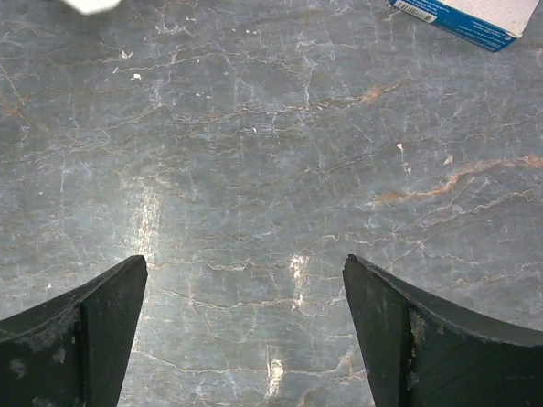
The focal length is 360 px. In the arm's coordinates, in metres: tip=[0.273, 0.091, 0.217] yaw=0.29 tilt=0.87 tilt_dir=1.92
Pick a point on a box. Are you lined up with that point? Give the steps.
Box: pixel (491, 23)
Where the gripper would land if it went straight down: (261, 234)
Error right in the image ≈ 0.199 m
Error up in the image ≈ 0.178 m
Image right, in the arm's axes = (cos(yaw), sin(yaw)) = (cos(0.29), sin(0.29)) = (0.958, 0.286)
Image up, in the arm's axes = (-sin(yaw), cos(yaw)) = (-0.286, 0.958)
Move = error right × image right + error up × image up = 0.199 × (0.958, 0.286) + 0.178 × (-0.286, 0.958) = (0.140, 0.227) m
Target = tip + move = (0.273, 0.091) + (0.140, 0.227) = (0.413, 0.318) m
Length of the move = √(0.140² + 0.227²) = 0.267 m
Lined up (within 0.02 m)? 0.267 ≥ 0.02, so no
